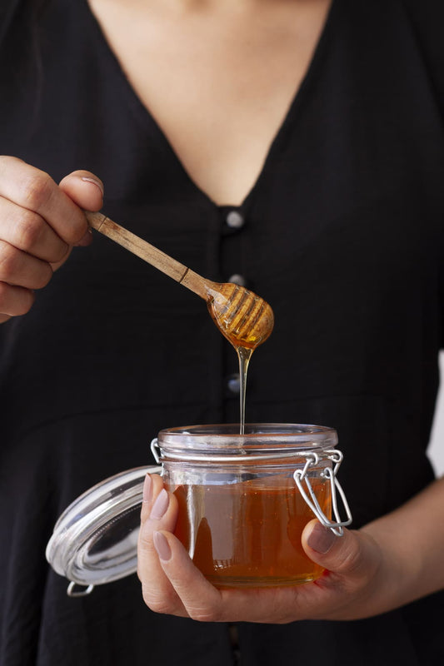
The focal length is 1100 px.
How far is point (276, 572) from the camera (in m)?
0.558
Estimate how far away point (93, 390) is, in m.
0.712
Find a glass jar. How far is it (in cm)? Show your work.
Location: (213, 506)
Endpoints: (48, 544), (336, 479)
Apparent span = √((336 − 48)² + (544 − 479)²) = 295 px
True span ≈ 15.1 cm
Distance = focal length × true span ÷ apparent span = 1100 × 15.1 ÷ 295 = 56.3 cm
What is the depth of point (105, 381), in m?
0.715
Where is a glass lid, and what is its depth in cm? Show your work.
Location: (99, 533)
Endpoints: (67, 593), (139, 468)
Apparent span = √((139 − 67)² + (593 − 468)²) = 144 px
True span ≈ 8.1 cm
Distance = focal length × true span ÷ apparent span = 1100 × 8.1 ÷ 144 = 61.9 cm
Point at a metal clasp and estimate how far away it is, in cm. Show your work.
Location: (333, 487)
Endpoints: (312, 453), (338, 535)
Apparent span = √((338 − 312)² + (535 − 453)²) = 86 px
True span ≈ 4.4 cm
Distance = focal length × true span ÷ apparent span = 1100 × 4.4 ÷ 86 = 56.3 cm
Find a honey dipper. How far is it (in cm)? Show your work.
Location: (218, 296)
Endpoints: (87, 211), (268, 335)
Apparent span = √((268 − 87)² + (335 − 211)²) = 219 px
True span ≈ 11.8 cm
Distance = focal length × true span ÷ apparent span = 1100 × 11.8 ÷ 219 = 59.3 cm
